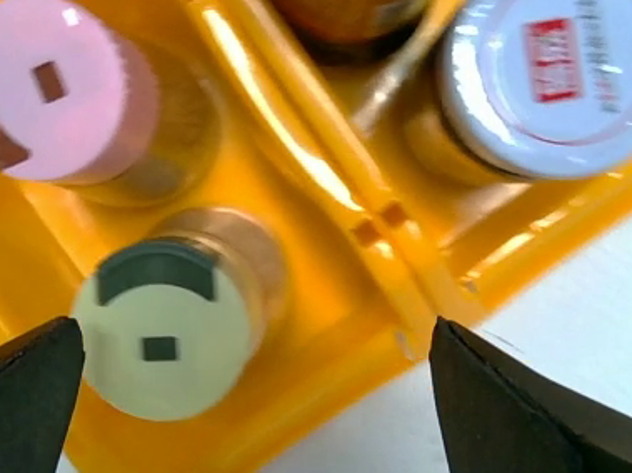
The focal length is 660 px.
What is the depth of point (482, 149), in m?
0.174
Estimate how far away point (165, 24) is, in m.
0.220
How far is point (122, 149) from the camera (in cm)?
17.6
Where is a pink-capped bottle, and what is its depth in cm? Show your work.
Location: (57, 102)
Edges: (61, 183), (104, 26)
Size in pixels = √((104 - 61)² + (183 - 26)²) = 163 px
Physical size ≈ 4.1 cm
Depth = focal length · physical size / size in pixels = 660 · 4.1 / 163 = 16.6 cm
